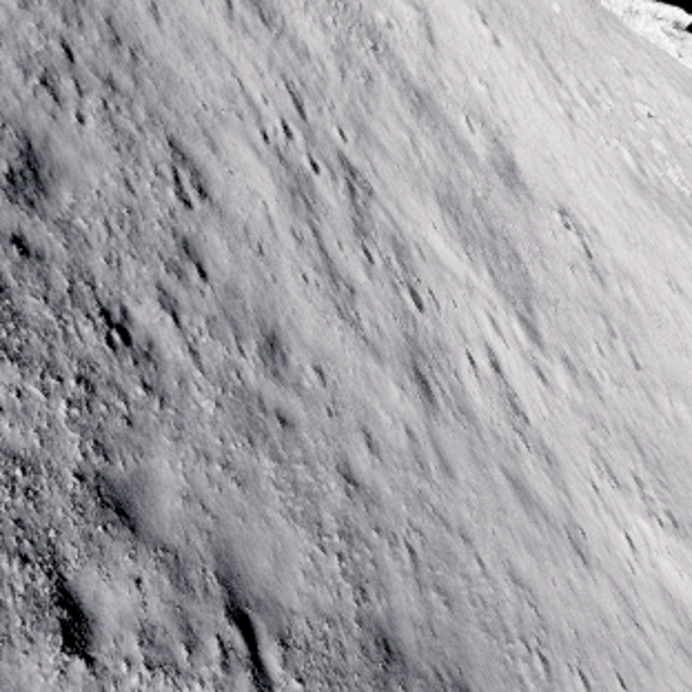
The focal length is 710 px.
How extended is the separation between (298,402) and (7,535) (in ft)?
15.8

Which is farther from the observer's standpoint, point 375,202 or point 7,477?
point 375,202

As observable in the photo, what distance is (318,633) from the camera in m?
8.81

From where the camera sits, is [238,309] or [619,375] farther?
[619,375]

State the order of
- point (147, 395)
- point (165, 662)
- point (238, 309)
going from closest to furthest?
1. point (165, 662)
2. point (147, 395)
3. point (238, 309)

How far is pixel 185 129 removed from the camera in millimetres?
11783

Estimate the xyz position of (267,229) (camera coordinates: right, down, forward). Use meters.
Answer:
(-1.39, -2.11, 12.31)

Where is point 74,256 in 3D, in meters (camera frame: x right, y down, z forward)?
(-3.29, -1.12, 8.44)

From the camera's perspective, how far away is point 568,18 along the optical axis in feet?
126

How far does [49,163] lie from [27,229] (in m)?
1.28

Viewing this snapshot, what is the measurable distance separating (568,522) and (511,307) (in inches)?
219

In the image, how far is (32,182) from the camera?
8.43m

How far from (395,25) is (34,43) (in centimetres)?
1589

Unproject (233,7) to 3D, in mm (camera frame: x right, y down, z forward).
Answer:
(-2650, -8020, 15646)

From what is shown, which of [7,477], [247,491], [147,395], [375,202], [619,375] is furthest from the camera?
[619,375]

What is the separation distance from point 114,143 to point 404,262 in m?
7.53

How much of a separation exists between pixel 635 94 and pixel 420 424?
33978mm

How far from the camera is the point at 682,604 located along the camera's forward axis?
17268 mm

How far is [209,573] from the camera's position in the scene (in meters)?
7.95

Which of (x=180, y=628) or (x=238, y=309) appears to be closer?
(x=180, y=628)

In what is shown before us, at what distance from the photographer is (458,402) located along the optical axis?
47.6 feet

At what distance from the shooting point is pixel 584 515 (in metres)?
16.0

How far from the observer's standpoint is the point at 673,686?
1521cm
